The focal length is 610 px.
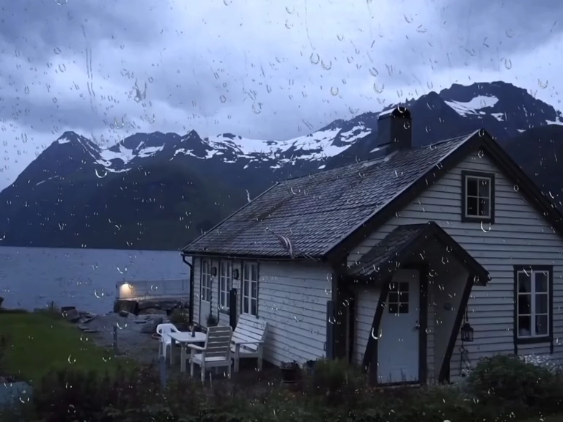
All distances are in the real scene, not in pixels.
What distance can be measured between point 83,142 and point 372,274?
74.2ft

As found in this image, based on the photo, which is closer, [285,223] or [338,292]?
[338,292]

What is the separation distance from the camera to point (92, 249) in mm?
41548

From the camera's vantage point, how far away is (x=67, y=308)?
23.4 meters

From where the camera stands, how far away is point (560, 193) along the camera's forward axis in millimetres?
20127

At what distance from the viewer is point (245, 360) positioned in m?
14.2

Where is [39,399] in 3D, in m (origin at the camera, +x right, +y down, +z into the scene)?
(-2.89, 2.26, 7.14)

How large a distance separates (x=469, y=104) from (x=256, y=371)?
1423cm

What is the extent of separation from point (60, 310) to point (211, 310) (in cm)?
723

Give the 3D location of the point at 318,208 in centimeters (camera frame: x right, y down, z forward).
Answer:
(87, -6, 1456)

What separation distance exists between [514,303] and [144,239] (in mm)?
30759

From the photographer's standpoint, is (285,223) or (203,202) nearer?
(285,223)

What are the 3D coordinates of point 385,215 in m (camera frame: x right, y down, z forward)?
(2.03, 0.08, 12.04)

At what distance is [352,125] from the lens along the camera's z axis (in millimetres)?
27550

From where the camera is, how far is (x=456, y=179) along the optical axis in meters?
13.2

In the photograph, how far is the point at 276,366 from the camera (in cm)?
1372

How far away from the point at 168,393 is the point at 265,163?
2466 cm

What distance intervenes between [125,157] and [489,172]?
118ft

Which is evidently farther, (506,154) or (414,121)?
(414,121)

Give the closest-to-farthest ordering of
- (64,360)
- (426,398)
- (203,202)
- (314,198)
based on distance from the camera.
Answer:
1. (426,398)
2. (64,360)
3. (314,198)
4. (203,202)

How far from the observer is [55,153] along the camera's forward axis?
28000mm

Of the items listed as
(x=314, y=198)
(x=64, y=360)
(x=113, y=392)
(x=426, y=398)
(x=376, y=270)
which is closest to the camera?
(x=113, y=392)

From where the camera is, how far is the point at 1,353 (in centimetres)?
1000
